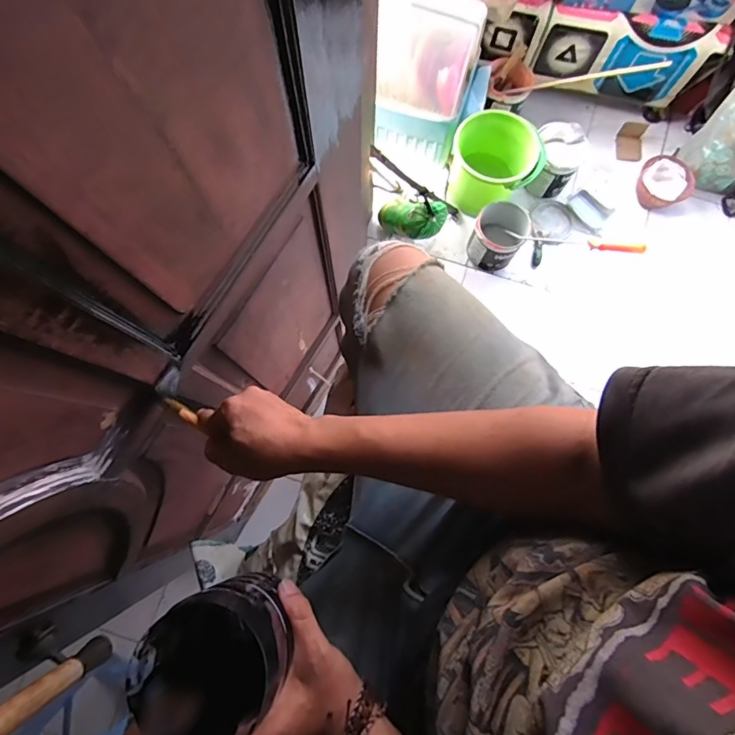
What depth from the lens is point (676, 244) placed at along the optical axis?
66.25 inches

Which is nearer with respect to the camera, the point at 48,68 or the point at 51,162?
the point at 48,68

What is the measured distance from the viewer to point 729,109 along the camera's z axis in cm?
150.5

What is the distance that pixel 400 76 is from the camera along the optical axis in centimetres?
150.8

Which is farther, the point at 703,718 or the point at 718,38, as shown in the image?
the point at 718,38

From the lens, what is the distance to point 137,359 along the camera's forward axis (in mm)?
411

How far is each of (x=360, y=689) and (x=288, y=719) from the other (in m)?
0.057

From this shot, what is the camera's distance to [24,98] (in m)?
0.220

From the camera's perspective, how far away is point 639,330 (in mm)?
1646

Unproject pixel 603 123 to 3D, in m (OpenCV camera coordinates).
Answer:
(0.911, -0.943, 1.754)

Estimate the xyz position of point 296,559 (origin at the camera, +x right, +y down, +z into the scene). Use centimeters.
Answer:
(-7.8, 20.9, 49.6)

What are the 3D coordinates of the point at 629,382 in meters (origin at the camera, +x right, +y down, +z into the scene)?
(0.141, 0.008, 0.245)

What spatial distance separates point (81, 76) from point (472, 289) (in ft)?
5.018

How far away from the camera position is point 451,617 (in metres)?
0.320

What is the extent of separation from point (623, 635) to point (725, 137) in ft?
6.234

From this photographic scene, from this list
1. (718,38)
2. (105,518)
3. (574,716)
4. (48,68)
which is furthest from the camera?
(718,38)

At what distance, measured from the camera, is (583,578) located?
0.267 meters

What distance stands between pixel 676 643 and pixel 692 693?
0.023 metres

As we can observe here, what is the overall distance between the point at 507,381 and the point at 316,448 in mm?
188

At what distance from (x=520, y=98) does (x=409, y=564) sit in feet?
5.923

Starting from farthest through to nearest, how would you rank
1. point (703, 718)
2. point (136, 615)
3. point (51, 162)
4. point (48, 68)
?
point (136, 615) → point (51, 162) → point (48, 68) → point (703, 718)

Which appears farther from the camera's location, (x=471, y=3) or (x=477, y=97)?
(x=477, y=97)

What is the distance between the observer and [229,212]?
0.432 meters
